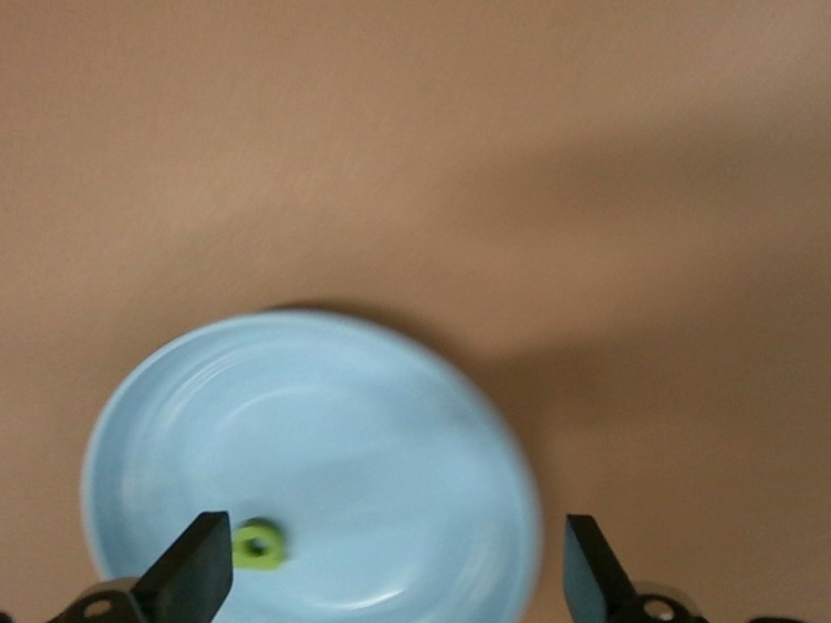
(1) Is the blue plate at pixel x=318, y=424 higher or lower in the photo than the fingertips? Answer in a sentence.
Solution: In the photo, the blue plate at pixel x=318, y=424 appears higher than the fingertips.
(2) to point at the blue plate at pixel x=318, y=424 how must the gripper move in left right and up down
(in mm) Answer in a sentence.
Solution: The lateral and vertical move bringing the gripper in line with the blue plate at pixel x=318, y=424 is 41 mm left and 13 mm up.
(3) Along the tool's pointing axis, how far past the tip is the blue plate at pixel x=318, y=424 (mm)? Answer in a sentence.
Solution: Along the gripper's pointing direction, the blue plate at pixel x=318, y=424 lies ahead of the fingertips by 92 mm.
